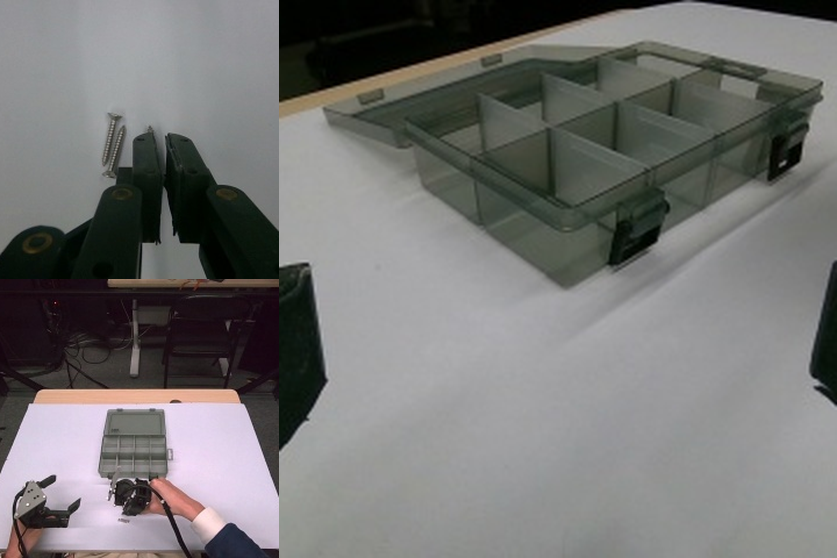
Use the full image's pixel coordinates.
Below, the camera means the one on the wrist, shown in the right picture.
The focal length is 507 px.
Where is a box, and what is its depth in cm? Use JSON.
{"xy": [568, 250], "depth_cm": 21.1}
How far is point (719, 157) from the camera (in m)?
0.240
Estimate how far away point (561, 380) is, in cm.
18.1
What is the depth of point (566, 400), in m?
0.174
